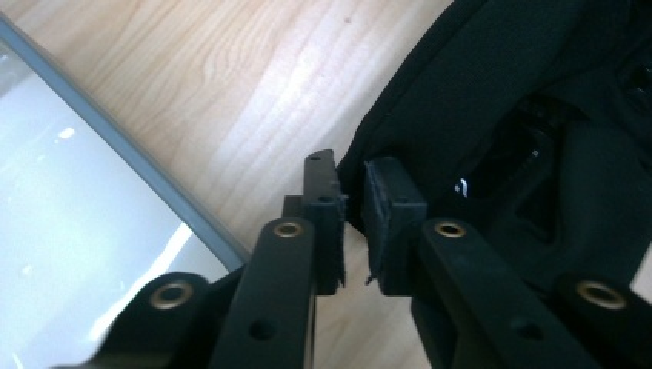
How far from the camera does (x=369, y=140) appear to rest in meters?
0.109

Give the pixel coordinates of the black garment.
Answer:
[491,100]

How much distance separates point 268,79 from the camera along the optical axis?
0.199 metres

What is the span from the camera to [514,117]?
176 mm

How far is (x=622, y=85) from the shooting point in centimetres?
17.6

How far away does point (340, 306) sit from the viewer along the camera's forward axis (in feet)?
0.541

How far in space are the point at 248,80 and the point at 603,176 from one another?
195mm

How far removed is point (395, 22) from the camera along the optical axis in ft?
0.669

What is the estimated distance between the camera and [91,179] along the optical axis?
0.624 feet

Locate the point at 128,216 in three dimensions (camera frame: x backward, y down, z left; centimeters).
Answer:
(-18.3, 1.7, 10.9)

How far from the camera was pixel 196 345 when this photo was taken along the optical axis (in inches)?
2.12

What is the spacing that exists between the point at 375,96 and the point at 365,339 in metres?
0.130

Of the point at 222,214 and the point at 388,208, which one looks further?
the point at 222,214

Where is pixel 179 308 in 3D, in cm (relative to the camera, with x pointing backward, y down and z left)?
(-5.6, 2.1, 2.5)

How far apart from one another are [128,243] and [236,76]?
113 millimetres

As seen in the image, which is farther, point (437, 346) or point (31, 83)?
point (31, 83)

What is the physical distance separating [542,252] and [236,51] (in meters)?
0.201
